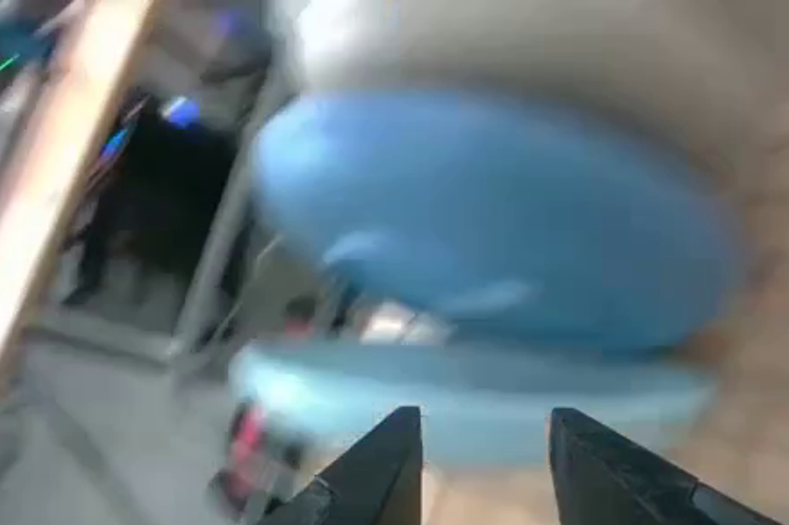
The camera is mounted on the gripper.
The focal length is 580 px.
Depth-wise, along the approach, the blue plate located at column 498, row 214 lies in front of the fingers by 0.068 m.
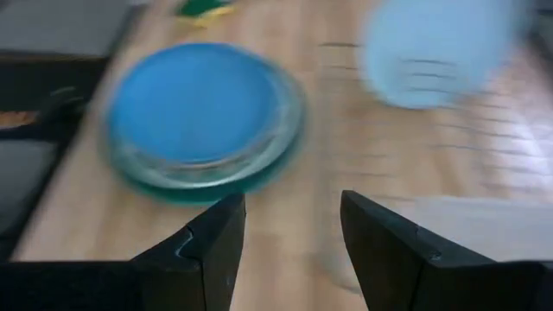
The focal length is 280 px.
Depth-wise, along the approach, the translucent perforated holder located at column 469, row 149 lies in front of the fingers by 0.265 m.
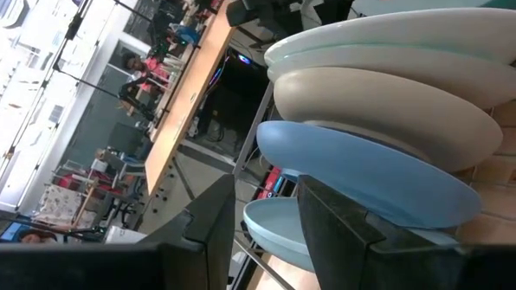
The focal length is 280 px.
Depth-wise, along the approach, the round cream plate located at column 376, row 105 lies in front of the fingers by 0.098 m.
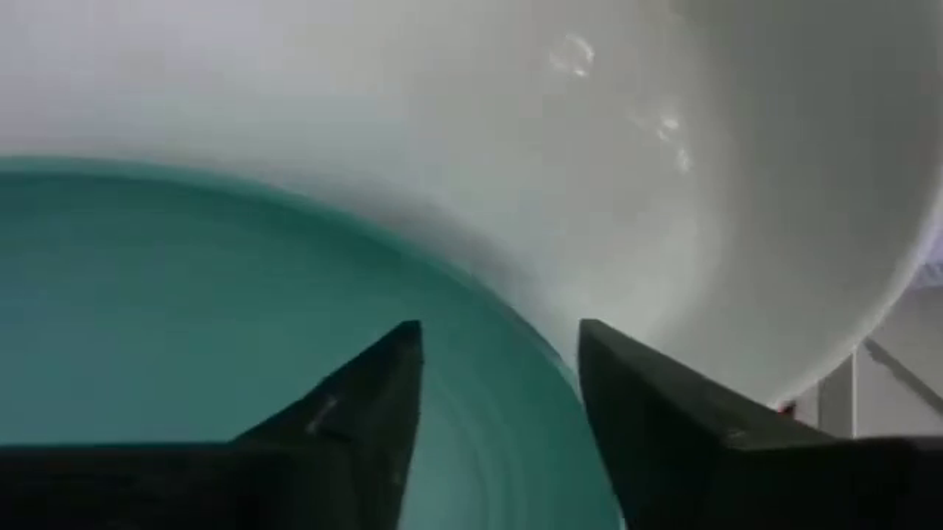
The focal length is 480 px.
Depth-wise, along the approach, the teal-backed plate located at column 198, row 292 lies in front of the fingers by 0.006 m.
